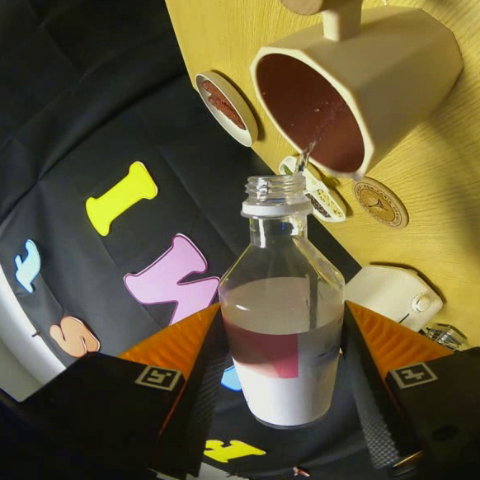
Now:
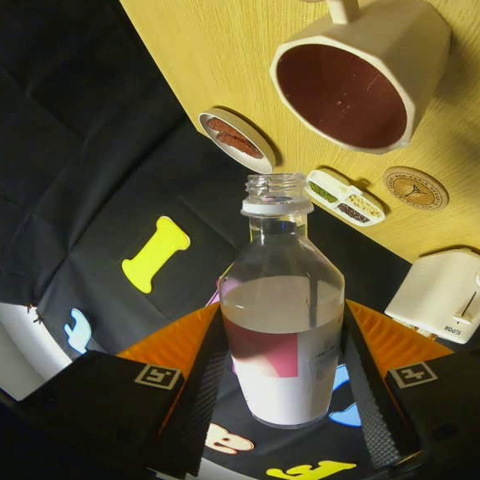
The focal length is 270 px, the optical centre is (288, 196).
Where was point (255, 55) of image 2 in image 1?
[262, 33]
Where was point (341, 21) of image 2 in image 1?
[331, 36]
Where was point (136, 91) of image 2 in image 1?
[147, 37]
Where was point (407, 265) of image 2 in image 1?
[356, 267]
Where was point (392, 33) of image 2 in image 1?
[381, 64]
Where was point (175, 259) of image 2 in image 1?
[138, 206]
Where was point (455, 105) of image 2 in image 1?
[444, 139]
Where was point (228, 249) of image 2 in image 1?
[192, 207]
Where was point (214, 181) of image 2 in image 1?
[196, 142]
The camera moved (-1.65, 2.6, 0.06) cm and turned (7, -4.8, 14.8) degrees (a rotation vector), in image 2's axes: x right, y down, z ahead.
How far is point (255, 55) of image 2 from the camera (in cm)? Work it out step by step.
Match in image 1: (262, 33)
Lens distortion: too large to triangulate
Depth by eye ~ 28.4 cm
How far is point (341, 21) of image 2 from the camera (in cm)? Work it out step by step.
Match in image 1: (331, 36)
Lens distortion: too large to triangulate
Depth by eye ~ 9.7 cm
